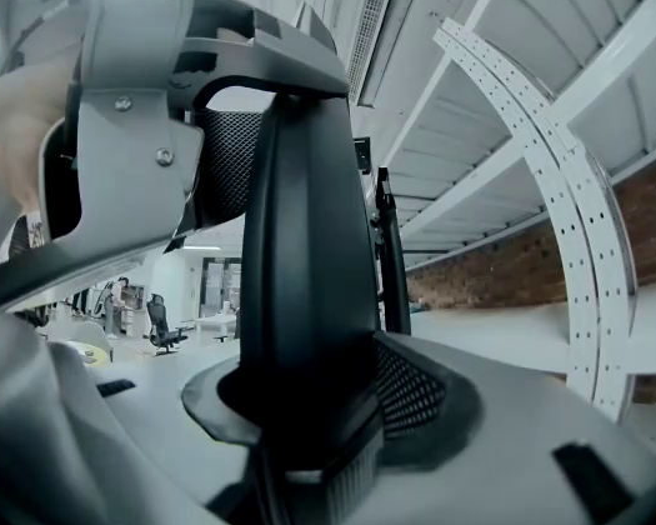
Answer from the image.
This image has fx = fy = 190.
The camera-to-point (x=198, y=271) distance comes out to 515.7 cm.
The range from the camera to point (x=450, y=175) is 99.7 cm.
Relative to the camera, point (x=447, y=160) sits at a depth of 85.9 cm.
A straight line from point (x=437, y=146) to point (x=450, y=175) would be 32.2 cm long.
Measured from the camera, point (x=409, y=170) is 97.1 cm away.
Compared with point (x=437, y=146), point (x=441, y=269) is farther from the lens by 61.0 cm.
